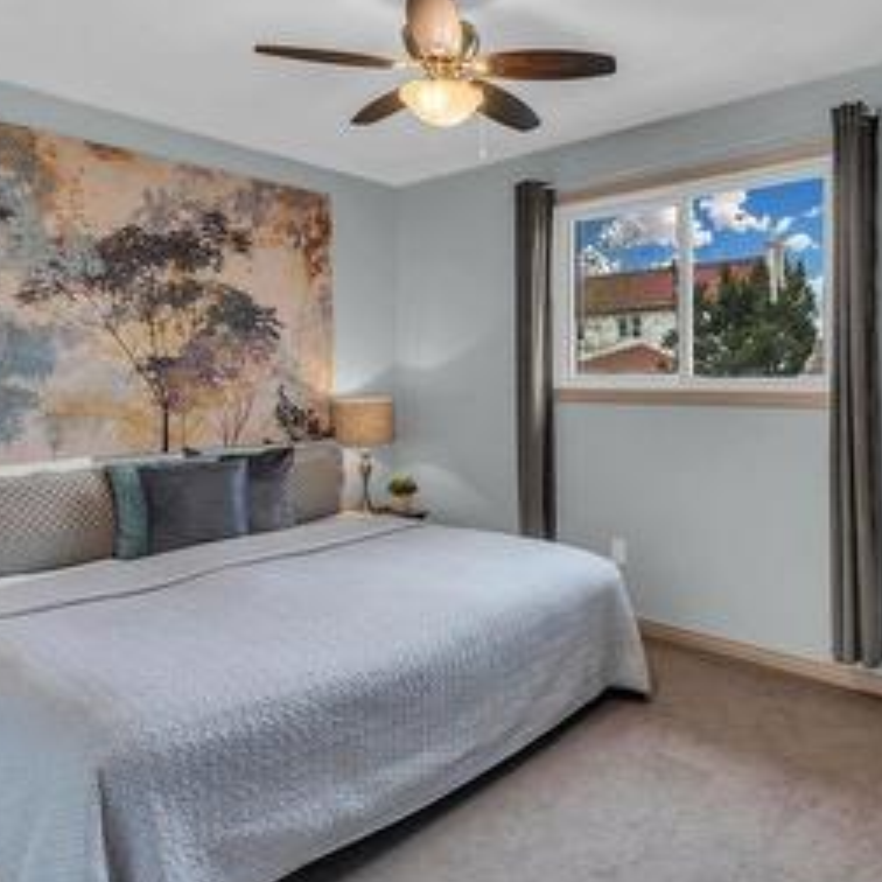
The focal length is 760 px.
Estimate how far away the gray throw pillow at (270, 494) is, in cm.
345.3
